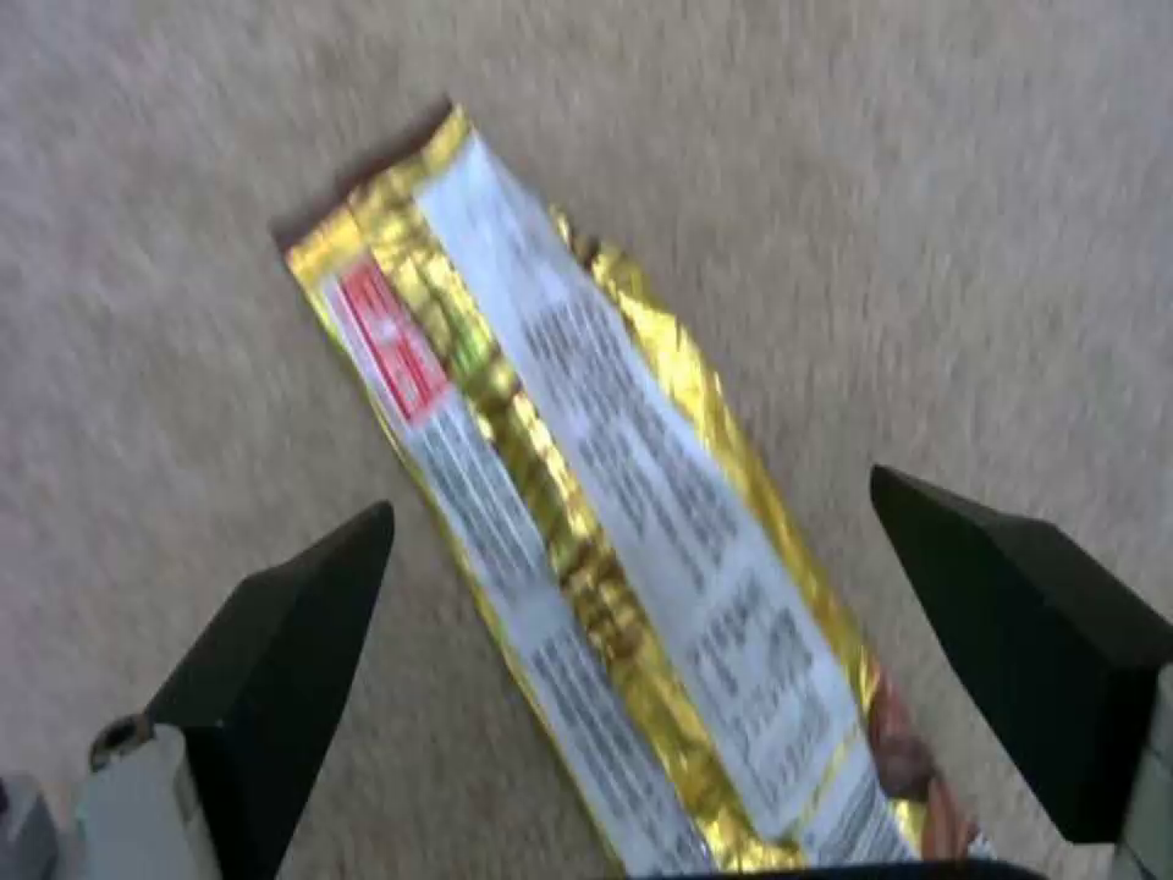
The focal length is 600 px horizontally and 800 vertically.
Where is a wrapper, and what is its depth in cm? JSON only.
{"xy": [600, 537], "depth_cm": 14.4}
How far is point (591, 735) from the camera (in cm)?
13.9
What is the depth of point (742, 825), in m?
0.139
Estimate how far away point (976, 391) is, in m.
0.172
